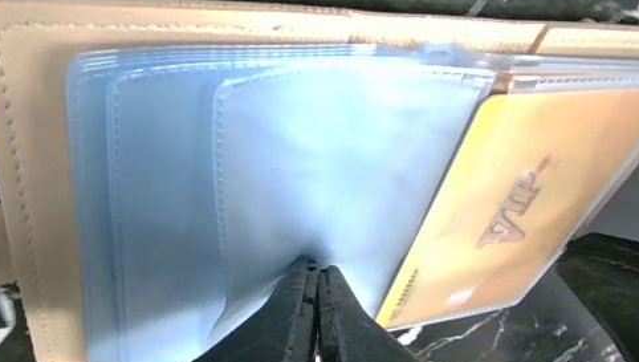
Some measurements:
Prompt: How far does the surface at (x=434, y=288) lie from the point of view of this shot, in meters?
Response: Approximately 0.173 m.

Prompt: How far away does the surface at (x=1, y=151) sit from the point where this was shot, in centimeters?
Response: Looks like 9.4 cm.

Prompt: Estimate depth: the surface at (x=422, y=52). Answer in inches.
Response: Depth: 4.4 in.

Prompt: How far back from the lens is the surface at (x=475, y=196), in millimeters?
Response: Somewhere near 149 mm.

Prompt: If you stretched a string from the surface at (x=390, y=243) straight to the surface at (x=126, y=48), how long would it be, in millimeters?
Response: Close to 84 mm.

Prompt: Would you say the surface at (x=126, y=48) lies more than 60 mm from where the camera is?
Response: Yes

